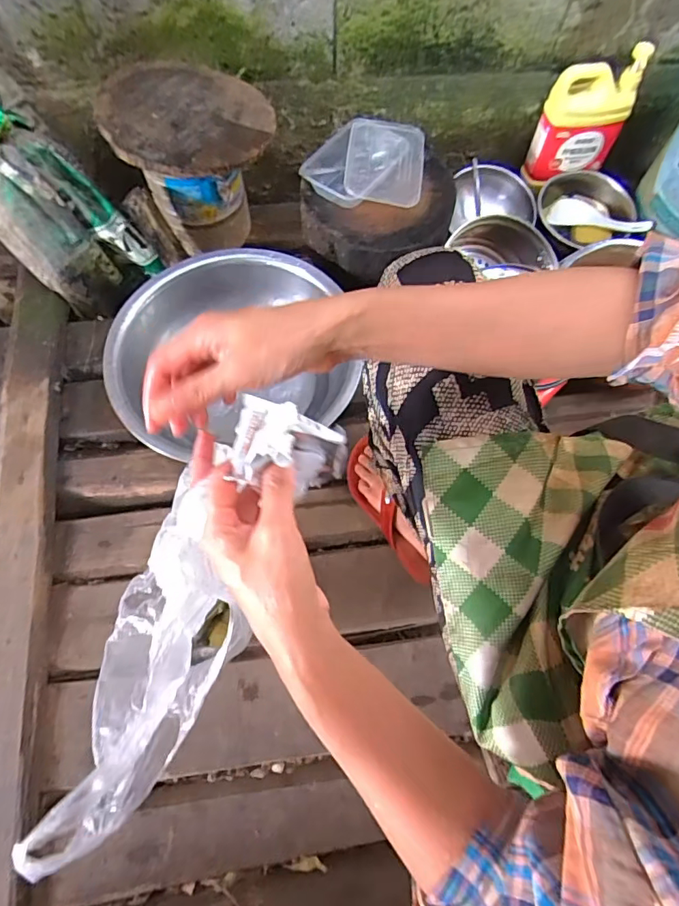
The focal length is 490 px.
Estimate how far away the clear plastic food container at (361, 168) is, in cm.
81.1
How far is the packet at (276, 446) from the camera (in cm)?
30.4
